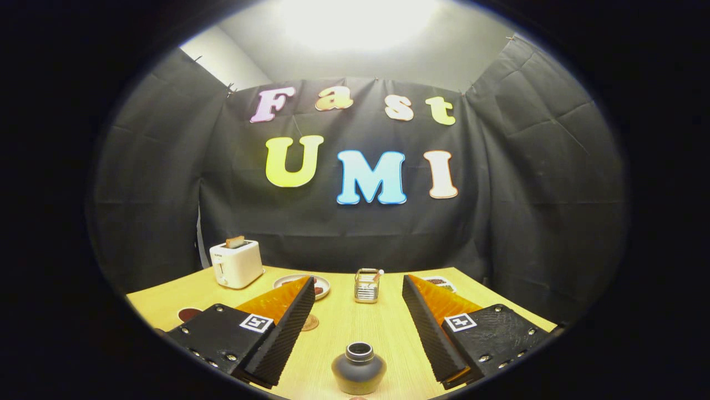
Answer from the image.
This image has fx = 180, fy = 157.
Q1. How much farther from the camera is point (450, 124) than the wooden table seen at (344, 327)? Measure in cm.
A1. About 52.5 centimeters.

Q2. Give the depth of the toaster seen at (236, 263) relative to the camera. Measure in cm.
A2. Depth: 49.1 centimeters.

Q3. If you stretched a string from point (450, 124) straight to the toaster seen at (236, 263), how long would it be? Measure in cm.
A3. 128.8 centimeters

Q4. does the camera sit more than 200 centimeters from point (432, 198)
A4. no

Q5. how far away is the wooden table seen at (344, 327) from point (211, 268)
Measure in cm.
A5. ~70.9 centimeters

